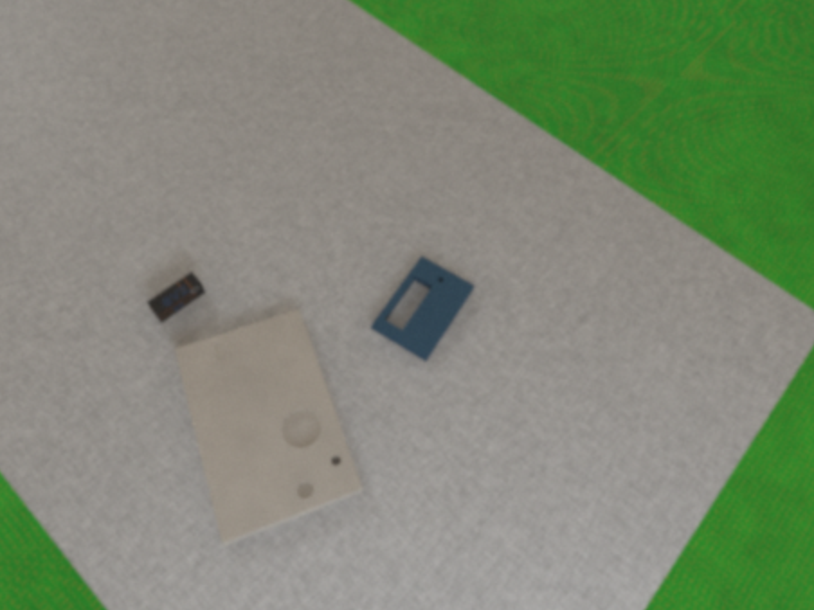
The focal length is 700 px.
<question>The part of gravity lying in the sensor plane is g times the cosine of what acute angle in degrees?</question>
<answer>63°.</answer>
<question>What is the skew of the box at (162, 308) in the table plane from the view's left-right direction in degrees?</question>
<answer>43°.</answer>
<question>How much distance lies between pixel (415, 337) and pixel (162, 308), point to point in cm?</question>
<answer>26.5 cm.</answer>
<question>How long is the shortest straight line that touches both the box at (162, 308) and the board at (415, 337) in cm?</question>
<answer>18.6 cm.</answer>
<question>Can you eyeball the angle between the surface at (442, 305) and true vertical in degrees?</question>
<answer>90°.</answer>
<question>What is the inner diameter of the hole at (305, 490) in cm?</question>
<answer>1.5 cm.</answer>
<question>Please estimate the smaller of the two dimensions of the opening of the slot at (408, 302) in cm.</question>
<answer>2.2 cm.</answer>
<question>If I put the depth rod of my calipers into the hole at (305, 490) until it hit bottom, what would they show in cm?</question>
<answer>0.4 cm.</answer>
